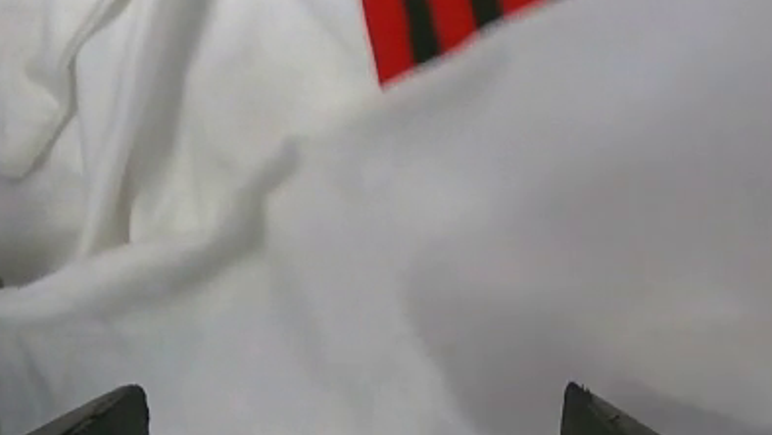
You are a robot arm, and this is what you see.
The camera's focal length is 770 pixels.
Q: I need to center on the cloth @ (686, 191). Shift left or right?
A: right
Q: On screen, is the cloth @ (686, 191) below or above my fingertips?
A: above
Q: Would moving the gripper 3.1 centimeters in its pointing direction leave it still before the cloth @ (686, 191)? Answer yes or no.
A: yes
